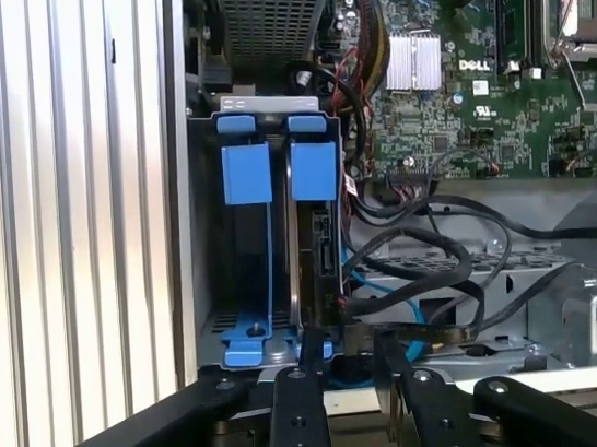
the disk located at x=316, y=242 depth (from camera): 0.204 meters
nearest to cam (the surface at x=563, y=419|the surface at x=592, y=397): the surface at x=563, y=419
estimated depth of the surface at x=548, y=185: 0.366 meters
the surface at x=289, y=3 to the disk located at x=316, y=242 straight line: 0.118 meters
the surface at x=240, y=79 depth: 0.319 meters
distant one of the surface at x=418, y=164, the surface at x=289, y=3: the surface at x=418, y=164
